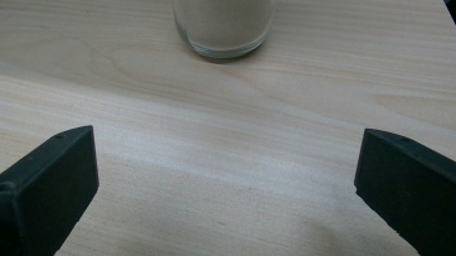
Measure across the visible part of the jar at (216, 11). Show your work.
True size ≈ 7.5 cm
Endpoints: (174, 11), (272, 11)
Size in pixels = 272 - 174 = 98 px
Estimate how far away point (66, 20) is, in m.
0.264
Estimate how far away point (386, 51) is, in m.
0.217
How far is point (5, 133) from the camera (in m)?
0.190
